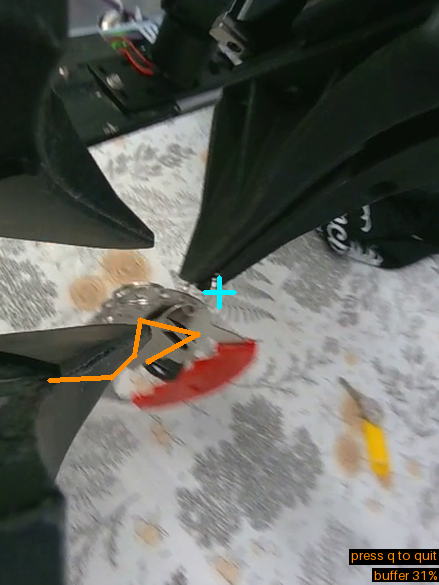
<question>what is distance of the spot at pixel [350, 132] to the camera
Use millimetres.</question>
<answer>About 131 mm.</answer>
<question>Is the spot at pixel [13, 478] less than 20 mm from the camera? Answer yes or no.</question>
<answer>No.</answer>
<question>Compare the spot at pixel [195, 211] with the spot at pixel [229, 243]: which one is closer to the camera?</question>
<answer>The spot at pixel [229, 243] sits closer.</answer>
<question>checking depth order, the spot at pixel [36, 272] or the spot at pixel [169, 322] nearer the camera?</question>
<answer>The spot at pixel [169, 322] sits closer.</answer>
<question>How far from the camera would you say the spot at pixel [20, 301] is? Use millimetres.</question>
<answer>Roughly 310 mm.</answer>
